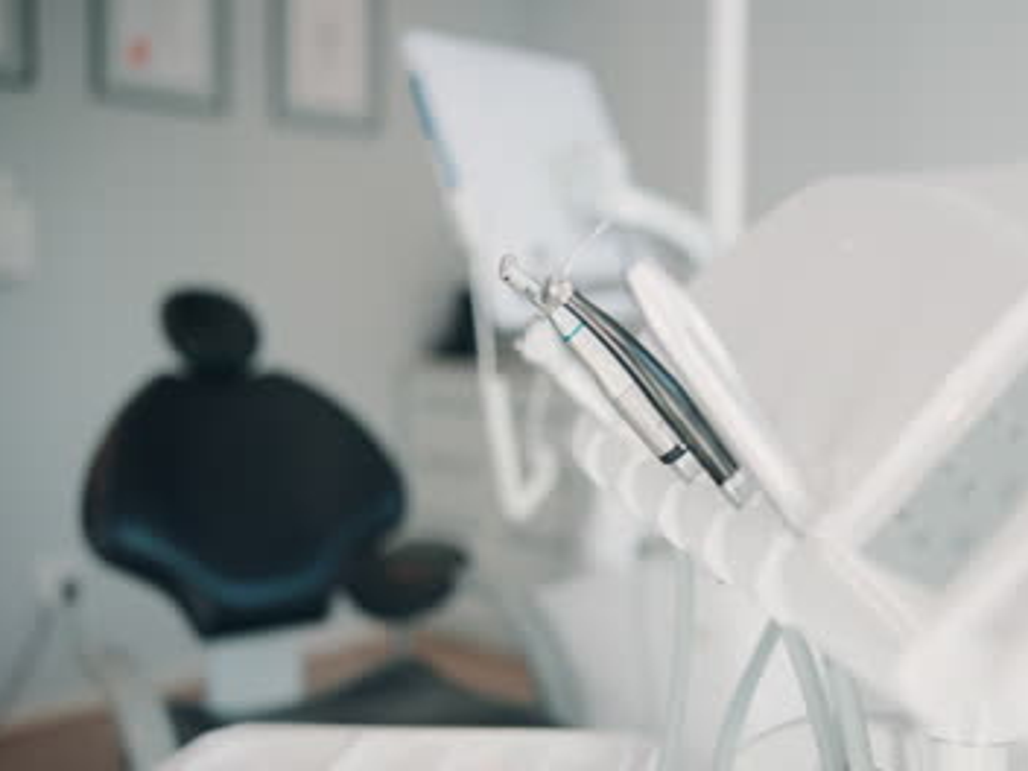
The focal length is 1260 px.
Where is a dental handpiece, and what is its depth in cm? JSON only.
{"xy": [638, 372], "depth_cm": 57.5}
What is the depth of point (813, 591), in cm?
52.7
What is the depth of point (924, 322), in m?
0.597
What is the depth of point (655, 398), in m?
0.574
